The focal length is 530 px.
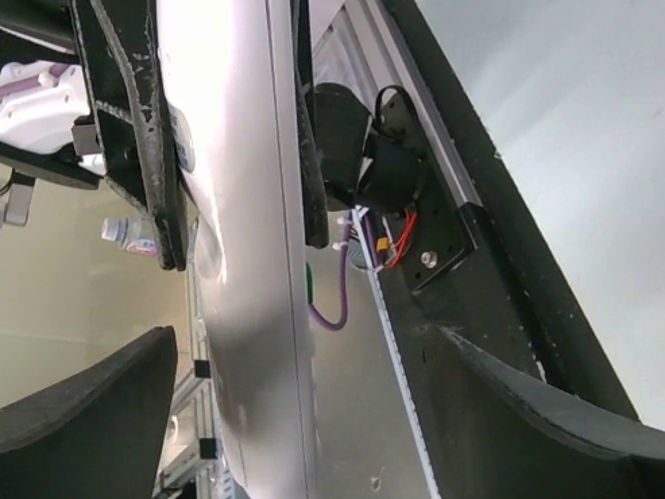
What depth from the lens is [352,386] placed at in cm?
52.2

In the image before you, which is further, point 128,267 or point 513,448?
point 128,267

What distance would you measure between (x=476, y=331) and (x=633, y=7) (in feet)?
0.785

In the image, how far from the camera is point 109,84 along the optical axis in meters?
0.152

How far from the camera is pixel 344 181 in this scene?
0.416 m

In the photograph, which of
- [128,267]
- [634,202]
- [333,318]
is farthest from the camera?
[128,267]

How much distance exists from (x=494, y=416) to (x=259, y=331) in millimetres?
47

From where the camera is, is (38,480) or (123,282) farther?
(123,282)

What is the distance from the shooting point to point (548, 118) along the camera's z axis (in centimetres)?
39.4

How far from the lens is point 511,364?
37.1cm

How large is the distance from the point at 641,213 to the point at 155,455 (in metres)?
0.313

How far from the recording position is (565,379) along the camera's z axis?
34.6 centimetres

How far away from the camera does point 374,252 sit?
519mm

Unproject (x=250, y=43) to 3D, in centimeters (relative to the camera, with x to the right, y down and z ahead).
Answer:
(-1.3, -3.3, 8.5)

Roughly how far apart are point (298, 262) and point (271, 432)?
43 mm

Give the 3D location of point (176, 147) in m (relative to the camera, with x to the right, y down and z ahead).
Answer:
(-0.031, -0.020, 0.105)

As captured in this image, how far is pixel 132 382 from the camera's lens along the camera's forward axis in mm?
106

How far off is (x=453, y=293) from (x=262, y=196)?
35.3 centimetres

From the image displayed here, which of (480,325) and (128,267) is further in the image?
(128,267)

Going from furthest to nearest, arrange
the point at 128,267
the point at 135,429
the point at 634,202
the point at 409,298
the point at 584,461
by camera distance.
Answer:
the point at 128,267, the point at 409,298, the point at 634,202, the point at 135,429, the point at 584,461

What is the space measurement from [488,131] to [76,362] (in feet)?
4.972

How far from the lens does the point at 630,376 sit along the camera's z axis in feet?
1.019

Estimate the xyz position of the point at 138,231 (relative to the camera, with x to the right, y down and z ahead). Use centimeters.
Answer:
(-28.8, -2.7, 77.0)
